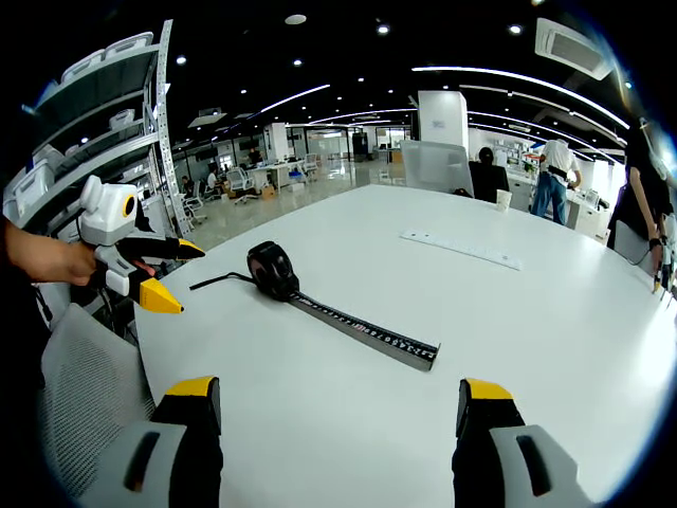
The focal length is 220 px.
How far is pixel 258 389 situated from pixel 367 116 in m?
6.10

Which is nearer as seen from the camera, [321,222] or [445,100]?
[321,222]

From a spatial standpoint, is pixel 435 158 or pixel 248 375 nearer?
pixel 248 375

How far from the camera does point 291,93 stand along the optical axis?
359.6 cm

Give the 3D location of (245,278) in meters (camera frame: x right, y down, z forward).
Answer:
(-0.186, 0.017, 0.414)

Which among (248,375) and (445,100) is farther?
(445,100)

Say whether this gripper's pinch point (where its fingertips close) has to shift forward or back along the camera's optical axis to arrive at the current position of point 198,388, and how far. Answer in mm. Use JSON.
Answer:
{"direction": "back", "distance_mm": 49}

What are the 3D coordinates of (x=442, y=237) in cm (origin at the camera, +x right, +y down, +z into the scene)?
(22.9, -7.3, 46.0)

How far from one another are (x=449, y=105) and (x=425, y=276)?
418.3 cm

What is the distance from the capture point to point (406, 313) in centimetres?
28.6

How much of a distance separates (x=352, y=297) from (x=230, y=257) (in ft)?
1.23

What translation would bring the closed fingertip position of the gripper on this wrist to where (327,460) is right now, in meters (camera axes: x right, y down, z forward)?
(-0.015, 0.102, 0.015)

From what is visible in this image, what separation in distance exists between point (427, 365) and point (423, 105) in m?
4.42

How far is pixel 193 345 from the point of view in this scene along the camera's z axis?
268 mm

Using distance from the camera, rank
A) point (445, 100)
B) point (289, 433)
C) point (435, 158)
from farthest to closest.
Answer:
point (445, 100)
point (435, 158)
point (289, 433)

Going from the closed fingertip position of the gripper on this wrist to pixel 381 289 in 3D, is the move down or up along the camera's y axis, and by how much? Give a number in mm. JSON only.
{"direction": "up", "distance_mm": 32}

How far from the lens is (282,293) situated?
1.111ft

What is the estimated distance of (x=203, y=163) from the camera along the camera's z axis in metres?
4.90

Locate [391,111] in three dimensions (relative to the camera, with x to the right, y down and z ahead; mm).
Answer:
(1305, -4008, 4514)

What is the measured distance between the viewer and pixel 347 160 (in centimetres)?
490.6

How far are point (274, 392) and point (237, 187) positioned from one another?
5.17m

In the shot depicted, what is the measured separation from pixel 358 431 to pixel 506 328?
22.6 cm

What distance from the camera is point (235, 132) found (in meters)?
5.02

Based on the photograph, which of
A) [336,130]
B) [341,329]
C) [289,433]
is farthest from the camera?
[336,130]

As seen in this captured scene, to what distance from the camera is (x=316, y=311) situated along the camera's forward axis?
300 millimetres

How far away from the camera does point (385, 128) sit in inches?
186.06

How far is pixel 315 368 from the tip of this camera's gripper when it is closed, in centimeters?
11.8
